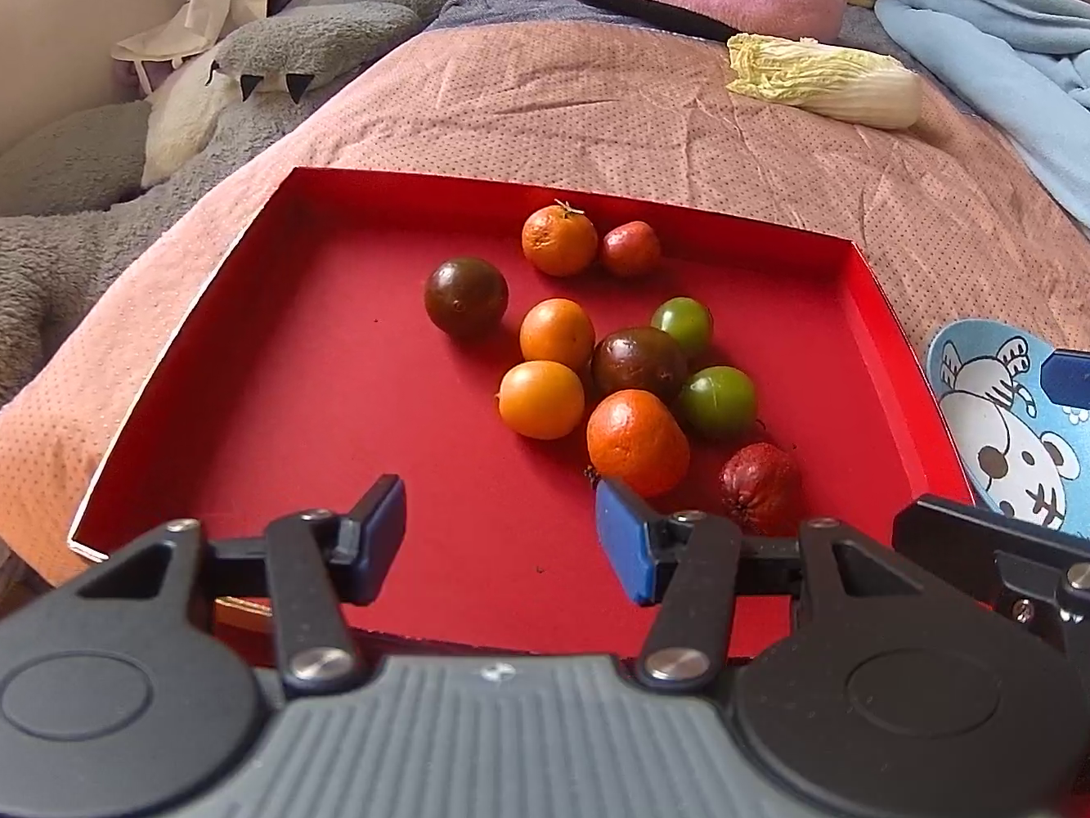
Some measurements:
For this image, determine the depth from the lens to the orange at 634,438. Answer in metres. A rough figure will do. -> 0.20 m.
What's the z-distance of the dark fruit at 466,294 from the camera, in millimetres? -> 257 mm.
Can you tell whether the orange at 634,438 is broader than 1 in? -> Yes.
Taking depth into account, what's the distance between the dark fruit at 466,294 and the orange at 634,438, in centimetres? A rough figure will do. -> 10 cm.
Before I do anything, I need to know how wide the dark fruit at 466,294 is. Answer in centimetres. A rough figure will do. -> 4 cm.
